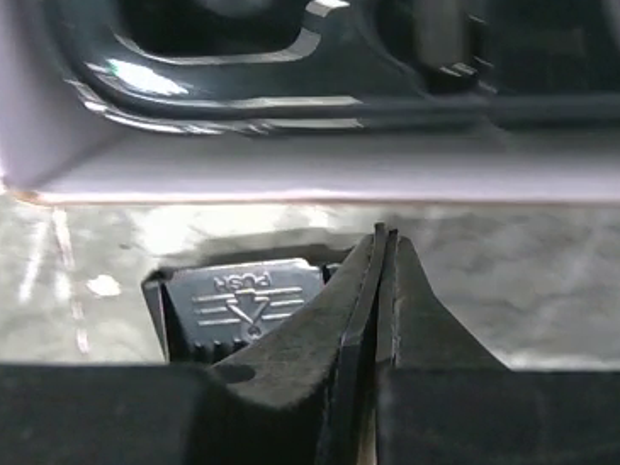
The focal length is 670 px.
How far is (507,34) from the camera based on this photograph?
7.6cm

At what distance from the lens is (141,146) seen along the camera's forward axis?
92mm

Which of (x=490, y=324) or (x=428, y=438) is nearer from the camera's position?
(x=428, y=438)

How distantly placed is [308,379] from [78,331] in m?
0.12

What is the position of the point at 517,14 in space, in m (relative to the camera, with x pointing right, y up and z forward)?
(0.024, 0.026, 0.075)

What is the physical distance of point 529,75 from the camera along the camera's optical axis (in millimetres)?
77

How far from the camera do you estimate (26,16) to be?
0.275ft

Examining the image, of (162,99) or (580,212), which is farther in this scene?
(580,212)

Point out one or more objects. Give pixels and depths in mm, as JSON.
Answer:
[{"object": "guard", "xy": [231, 297], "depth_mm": 163}]

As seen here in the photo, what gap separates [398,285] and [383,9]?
4.8 centimetres

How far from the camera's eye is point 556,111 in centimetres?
7.7

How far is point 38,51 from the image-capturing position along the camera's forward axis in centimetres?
8.5

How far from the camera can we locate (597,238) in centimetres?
14.0

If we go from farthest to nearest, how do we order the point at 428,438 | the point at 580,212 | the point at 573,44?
the point at 580,212
the point at 573,44
the point at 428,438

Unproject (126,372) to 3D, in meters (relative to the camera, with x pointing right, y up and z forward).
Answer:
(-0.009, -0.007, 0.037)

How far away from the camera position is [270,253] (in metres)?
0.16

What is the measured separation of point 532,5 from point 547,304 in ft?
0.30

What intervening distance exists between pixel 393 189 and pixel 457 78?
1.6cm
